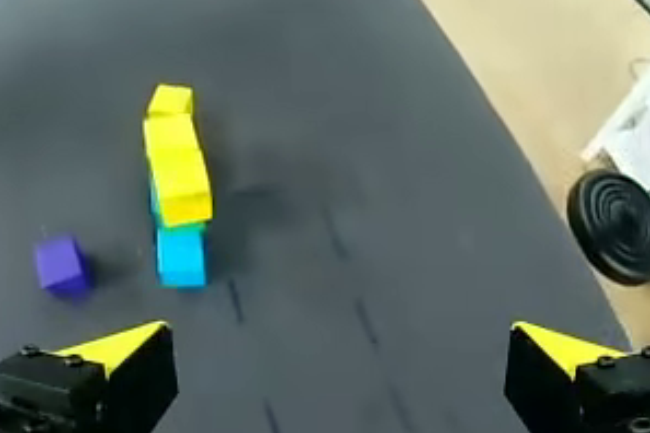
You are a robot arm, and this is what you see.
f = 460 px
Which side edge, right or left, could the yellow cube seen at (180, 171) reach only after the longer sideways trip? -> right
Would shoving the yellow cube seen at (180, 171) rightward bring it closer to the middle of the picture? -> yes
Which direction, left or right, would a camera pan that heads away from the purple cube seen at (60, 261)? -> right
